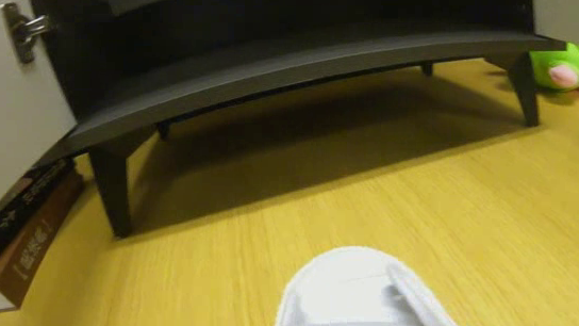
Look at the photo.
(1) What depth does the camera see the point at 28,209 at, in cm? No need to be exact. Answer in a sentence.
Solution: The z-distance from the camera to the point at 28,209 is 33 centimeters.
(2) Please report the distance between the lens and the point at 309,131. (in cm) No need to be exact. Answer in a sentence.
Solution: The distance from the camera to the point at 309,131 is 41 centimeters.
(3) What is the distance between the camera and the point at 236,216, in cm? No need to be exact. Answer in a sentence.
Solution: The point at 236,216 lies at roughly 29 centimeters from the camera.
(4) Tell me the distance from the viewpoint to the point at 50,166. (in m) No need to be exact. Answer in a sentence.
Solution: The point at 50,166 lies at roughly 0.41 meters from the camera.
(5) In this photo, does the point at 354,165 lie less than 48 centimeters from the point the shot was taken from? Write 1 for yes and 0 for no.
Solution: 1
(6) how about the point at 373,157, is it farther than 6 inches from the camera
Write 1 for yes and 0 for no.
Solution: 1
